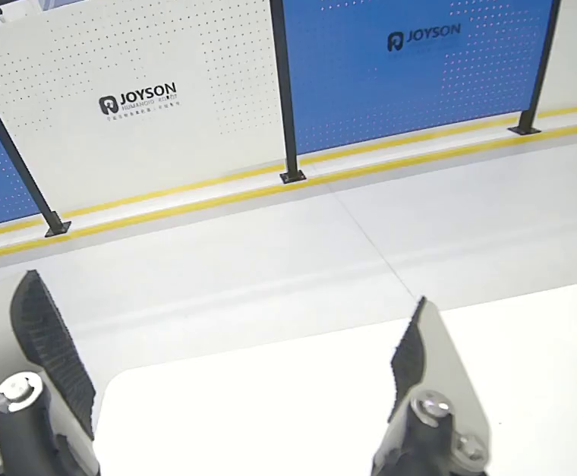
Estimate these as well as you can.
[INFO] pixel (24, 80) depth value: 1.7 metres
[INFO] pixel (135, 458) camera depth: 0.3 metres
[INFO] pixel (32, 158) camera distance: 1.8 metres
[INFO] dist pixel (509, 271) to pixel (338, 403): 1.3 metres
[INFO] farther from lens, pixel (289, 142) or pixel (338, 403): Pixel (289, 142)
